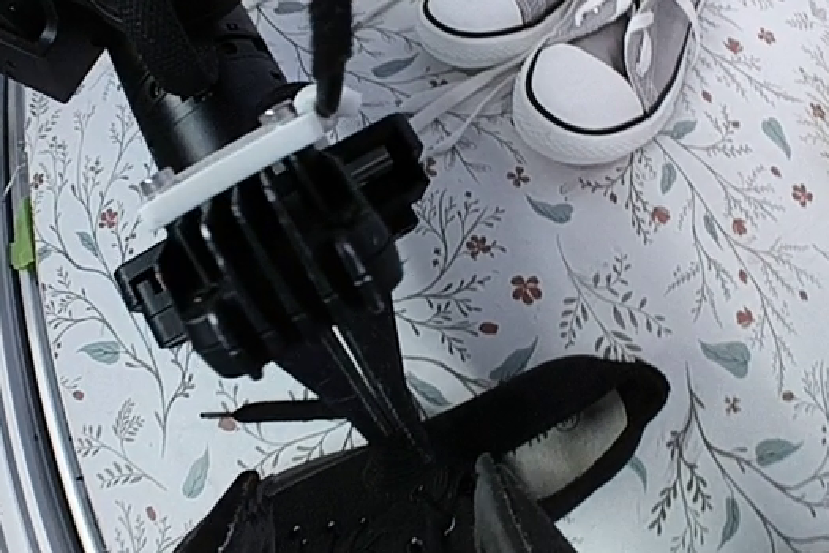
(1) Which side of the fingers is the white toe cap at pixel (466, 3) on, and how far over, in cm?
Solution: 6.3 cm to the right.
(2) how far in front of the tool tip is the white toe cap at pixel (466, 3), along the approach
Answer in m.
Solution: About 0.281 m.
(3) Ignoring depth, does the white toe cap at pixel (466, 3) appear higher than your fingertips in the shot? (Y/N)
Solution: Y.
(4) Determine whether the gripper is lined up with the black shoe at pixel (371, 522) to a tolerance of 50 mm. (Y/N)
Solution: N.
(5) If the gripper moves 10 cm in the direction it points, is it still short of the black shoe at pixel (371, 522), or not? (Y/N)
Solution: N.
